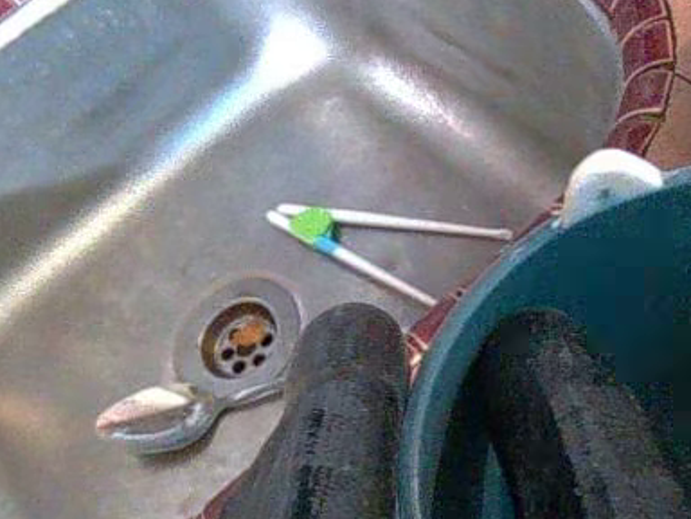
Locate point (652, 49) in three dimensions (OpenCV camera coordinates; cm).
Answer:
(9.9, -6.8, 23.2)

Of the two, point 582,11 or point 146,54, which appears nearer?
point 582,11

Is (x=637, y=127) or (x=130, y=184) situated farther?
(x=130, y=184)

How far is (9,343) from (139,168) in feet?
0.47

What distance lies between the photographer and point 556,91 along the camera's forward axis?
1.066ft

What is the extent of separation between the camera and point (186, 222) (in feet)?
1.63

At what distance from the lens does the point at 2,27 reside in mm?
402

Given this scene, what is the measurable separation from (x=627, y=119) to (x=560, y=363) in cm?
17.5

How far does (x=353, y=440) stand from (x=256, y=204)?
16.95 inches

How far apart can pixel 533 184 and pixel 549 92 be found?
6.8cm

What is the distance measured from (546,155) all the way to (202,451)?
0.25 meters

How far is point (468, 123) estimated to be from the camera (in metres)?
0.43

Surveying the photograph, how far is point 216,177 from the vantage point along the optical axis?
0.50 m

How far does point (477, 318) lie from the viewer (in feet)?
0.28

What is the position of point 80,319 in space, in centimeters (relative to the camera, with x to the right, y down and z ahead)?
(-17.4, 4.0, 48.9)

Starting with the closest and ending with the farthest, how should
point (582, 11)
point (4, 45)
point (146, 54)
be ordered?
point (582, 11) → point (4, 45) → point (146, 54)

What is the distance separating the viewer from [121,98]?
0.47 m

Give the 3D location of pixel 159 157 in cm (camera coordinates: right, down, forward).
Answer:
(-12.5, -6.8, 50.4)

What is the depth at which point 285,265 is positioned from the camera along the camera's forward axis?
456 millimetres

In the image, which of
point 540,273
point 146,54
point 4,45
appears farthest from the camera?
point 146,54

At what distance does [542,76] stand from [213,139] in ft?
0.83

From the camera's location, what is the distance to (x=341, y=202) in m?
0.46

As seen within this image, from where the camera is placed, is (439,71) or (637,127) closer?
(637,127)
